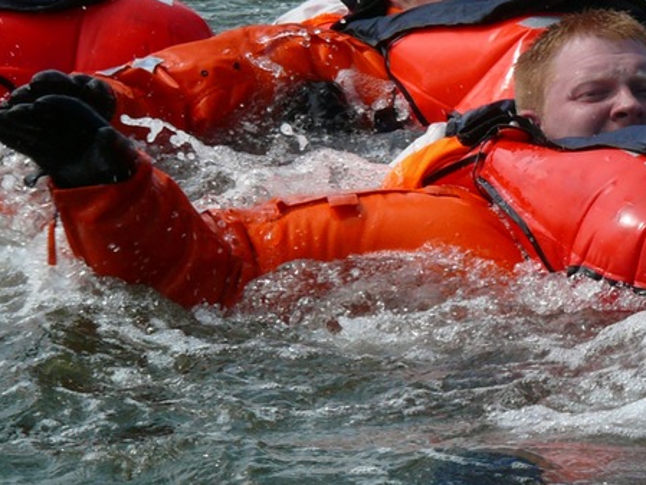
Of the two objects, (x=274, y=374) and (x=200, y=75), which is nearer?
(x=274, y=374)

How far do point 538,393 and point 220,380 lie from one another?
89 cm

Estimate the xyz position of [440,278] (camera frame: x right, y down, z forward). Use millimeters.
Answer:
(343, 105, 12223)

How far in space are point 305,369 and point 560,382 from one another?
0.77m

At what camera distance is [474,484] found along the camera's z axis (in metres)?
9.88

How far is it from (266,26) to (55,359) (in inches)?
187

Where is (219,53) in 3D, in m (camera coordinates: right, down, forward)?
(-0.38, -0.70, 15.59)

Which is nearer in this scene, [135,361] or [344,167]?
[135,361]

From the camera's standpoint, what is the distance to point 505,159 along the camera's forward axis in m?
12.8

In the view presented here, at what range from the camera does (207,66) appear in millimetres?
15491

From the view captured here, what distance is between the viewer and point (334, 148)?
15838mm

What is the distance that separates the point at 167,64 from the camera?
1550cm

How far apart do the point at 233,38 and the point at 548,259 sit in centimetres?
378

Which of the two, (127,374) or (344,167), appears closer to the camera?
(127,374)

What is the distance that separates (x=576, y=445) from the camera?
10.4 meters

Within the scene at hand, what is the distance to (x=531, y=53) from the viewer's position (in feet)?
44.3

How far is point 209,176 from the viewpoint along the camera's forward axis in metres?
15.1

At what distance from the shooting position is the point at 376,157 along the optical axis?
15676mm

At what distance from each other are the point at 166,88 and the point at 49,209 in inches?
62.4

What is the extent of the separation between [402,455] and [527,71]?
11.1 ft

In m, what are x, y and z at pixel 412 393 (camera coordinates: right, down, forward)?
(0.24, 0.40, 11.22)
